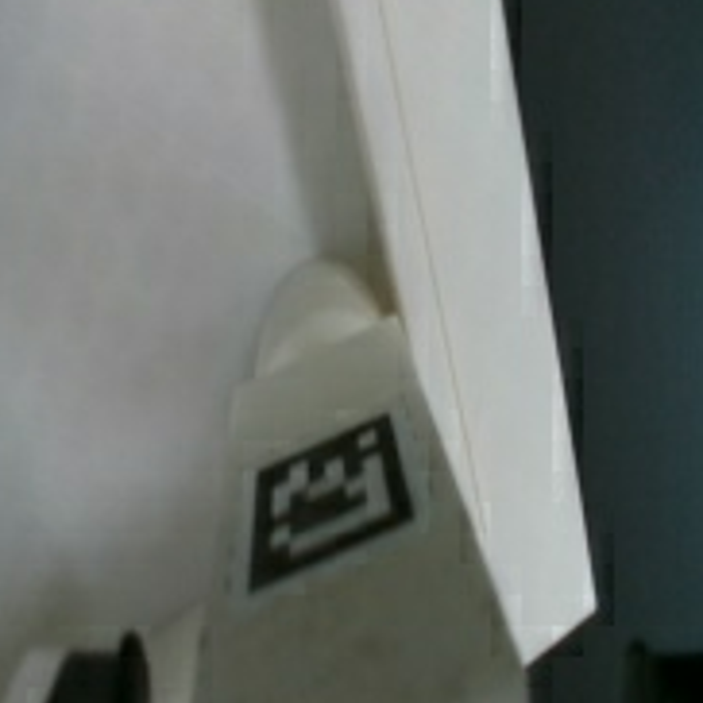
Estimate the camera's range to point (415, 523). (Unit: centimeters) roughly 7.3 centimeters
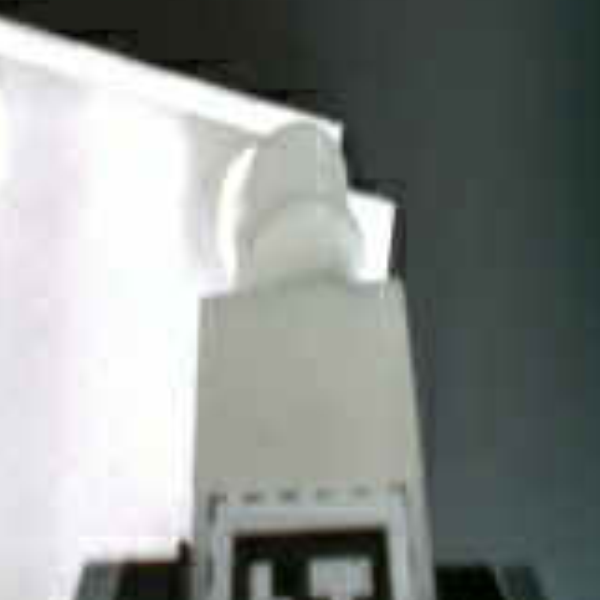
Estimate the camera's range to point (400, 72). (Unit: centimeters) roughly 24.6 centimeters
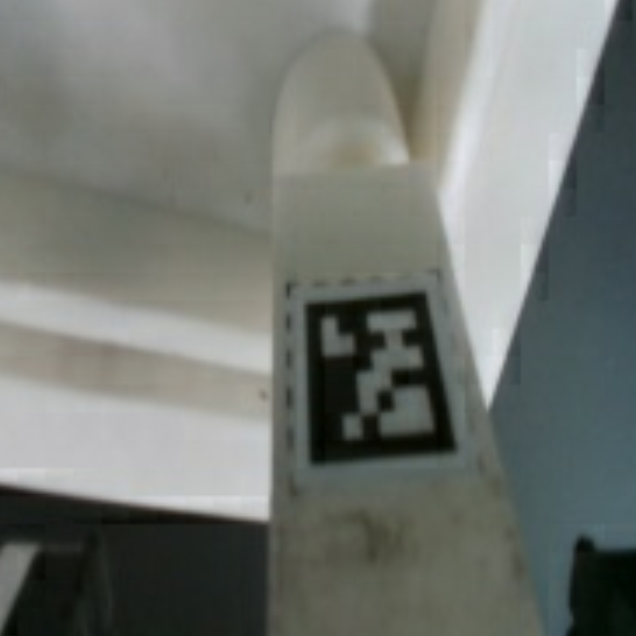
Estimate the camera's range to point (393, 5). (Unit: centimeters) roughly 13.5 centimeters
